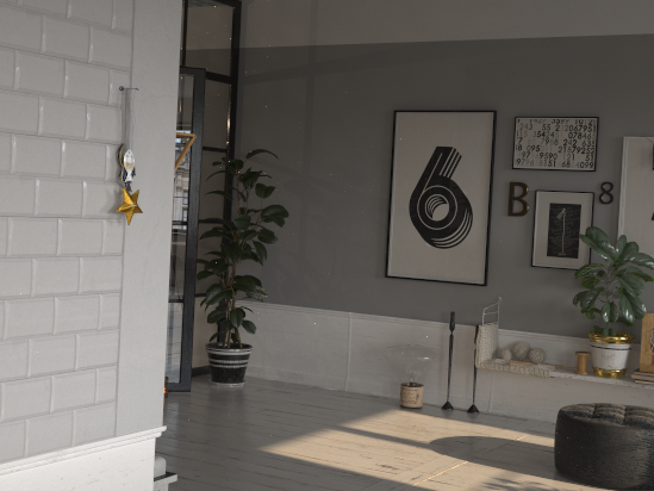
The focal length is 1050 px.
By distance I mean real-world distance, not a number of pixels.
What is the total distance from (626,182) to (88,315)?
446 cm

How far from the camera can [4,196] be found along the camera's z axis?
3058mm

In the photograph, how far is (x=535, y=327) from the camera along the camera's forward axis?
7.21 meters

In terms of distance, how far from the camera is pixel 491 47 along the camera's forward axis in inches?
290

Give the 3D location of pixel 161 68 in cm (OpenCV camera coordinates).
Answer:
(-56, -60, 359)

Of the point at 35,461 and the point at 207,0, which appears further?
the point at 207,0

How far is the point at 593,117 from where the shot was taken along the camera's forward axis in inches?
274

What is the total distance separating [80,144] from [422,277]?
4617 mm

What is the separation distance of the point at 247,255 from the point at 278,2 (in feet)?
6.97

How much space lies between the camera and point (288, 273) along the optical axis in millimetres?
8297

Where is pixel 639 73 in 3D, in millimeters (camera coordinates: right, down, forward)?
(2047, -1129, 6822)

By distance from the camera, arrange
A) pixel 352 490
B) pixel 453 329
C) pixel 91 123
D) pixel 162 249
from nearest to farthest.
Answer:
pixel 91 123
pixel 162 249
pixel 352 490
pixel 453 329

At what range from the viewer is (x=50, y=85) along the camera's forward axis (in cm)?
318

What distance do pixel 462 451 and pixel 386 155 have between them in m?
2.54

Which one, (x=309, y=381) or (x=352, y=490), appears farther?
(x=309, y=381)

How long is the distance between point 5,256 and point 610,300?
477cm

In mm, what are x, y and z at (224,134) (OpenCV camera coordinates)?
(-815, -890, 8461)

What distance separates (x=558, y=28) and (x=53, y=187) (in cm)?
476

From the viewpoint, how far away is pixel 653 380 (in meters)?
6.48

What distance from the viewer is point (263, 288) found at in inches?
309

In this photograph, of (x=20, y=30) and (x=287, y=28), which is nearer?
(x=20, y=30)

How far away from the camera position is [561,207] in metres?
7.08

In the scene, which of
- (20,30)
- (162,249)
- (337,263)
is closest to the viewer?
(20,30)
